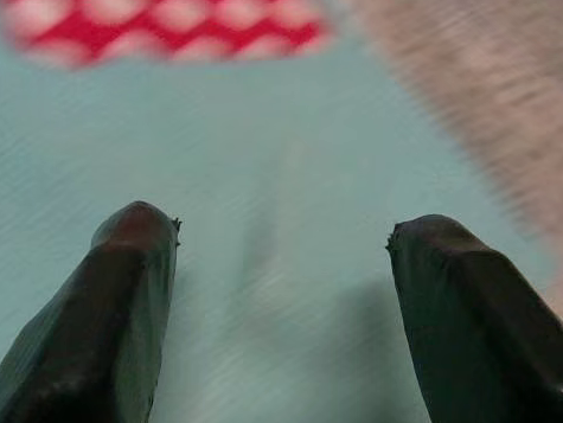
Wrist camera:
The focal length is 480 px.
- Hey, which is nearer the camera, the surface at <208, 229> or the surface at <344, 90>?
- The surface at <208, 229>.
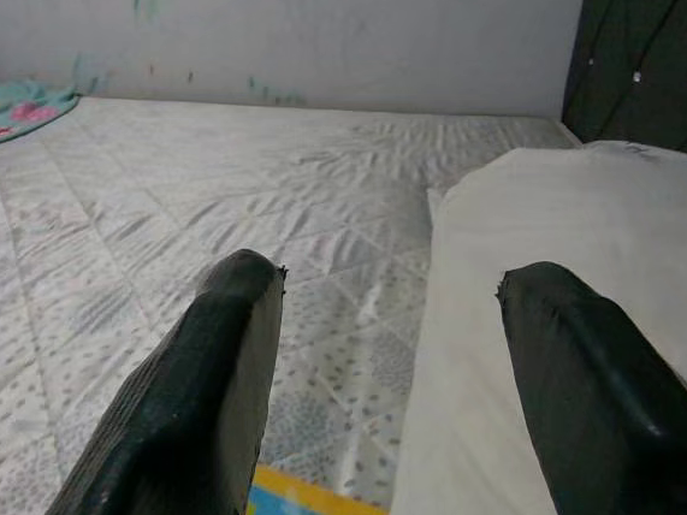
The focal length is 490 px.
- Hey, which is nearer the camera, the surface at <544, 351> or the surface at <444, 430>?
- The surface at <544, 351>.
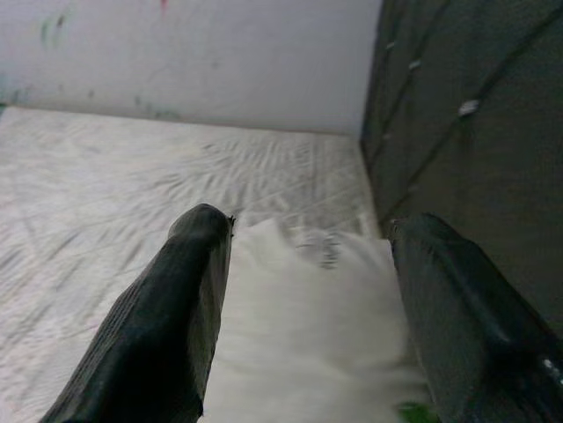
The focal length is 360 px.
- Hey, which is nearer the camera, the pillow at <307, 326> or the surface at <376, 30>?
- The pillow at <307, 326>.
